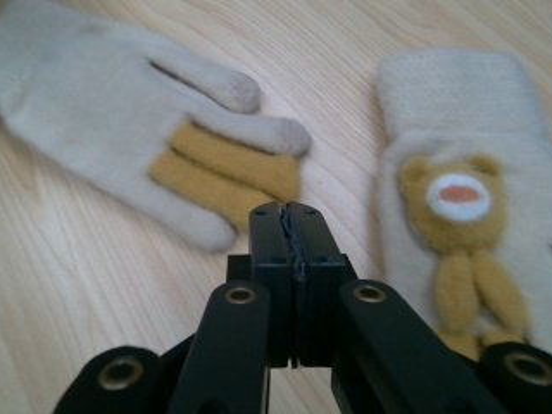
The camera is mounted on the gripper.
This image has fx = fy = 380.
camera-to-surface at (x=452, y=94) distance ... 181 millimeters
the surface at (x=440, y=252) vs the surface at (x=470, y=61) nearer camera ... the surface at (x=440, y=252)
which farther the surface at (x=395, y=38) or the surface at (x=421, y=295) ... the surface at (x=395, y=38)
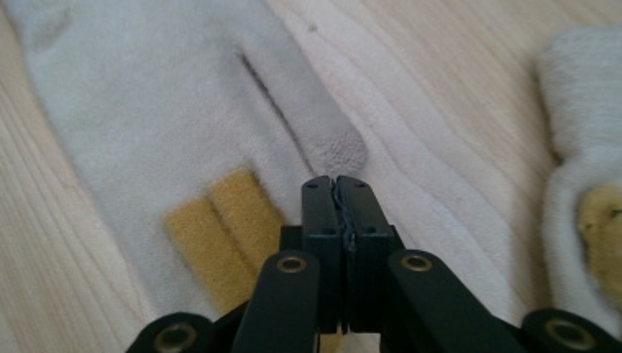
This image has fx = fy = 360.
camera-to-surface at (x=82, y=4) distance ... 122 millimeters
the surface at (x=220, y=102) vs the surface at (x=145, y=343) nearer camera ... the surface at (x=145, y=343)
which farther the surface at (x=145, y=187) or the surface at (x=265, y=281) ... the surface at (x=145, y=187)
